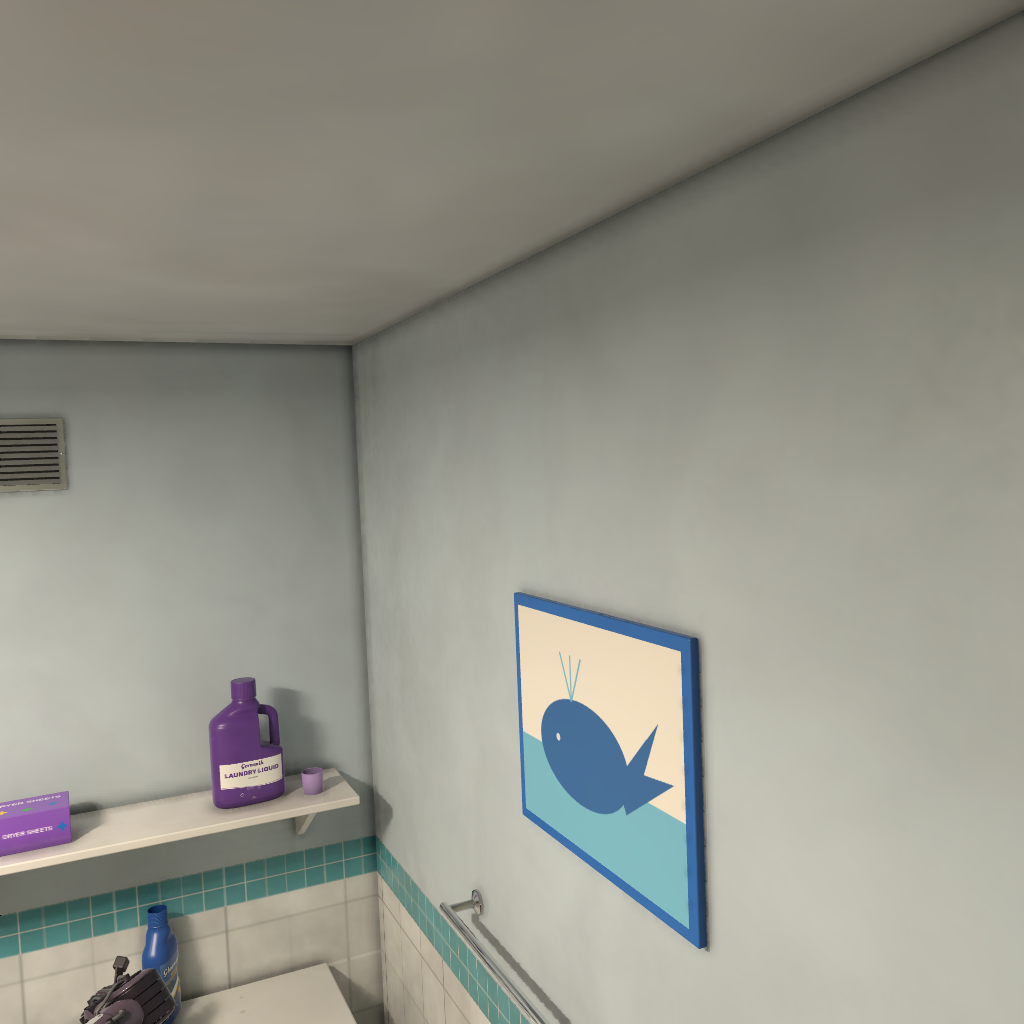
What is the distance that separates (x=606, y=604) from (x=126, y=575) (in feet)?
4.45

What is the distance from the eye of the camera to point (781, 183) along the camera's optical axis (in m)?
0.91

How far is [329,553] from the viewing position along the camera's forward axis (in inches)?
92.22

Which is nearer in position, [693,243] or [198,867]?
[693,243]

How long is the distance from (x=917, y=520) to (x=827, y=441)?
0.410 ft

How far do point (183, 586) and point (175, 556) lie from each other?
2.96 inches

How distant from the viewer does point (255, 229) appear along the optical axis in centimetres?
119.1

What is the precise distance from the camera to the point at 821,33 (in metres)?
0.69

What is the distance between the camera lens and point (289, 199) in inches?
41.92

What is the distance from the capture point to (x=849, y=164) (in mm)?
826

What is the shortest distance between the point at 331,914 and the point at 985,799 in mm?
2020

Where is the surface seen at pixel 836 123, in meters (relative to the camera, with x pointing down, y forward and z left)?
(-0.357, 0.837, -0.298)

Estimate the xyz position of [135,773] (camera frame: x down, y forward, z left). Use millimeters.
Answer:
(621, 2162, 894)

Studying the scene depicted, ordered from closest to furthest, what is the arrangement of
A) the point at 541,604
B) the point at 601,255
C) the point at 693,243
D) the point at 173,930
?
1. the point at 693,243
2. the point at 601,255
3. the point at 541,604
4. the point at 173,930

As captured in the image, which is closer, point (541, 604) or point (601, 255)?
point (601, 255)

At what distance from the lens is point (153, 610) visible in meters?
2.17

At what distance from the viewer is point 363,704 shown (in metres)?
2.39

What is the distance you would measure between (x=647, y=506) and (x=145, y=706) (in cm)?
152.7

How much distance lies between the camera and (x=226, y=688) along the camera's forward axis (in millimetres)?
2244

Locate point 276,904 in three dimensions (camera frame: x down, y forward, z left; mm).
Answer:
(997, 2313, 598)

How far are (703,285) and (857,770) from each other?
539mm

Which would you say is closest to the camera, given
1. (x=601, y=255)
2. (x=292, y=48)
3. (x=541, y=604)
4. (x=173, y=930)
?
(x=292, y=48)
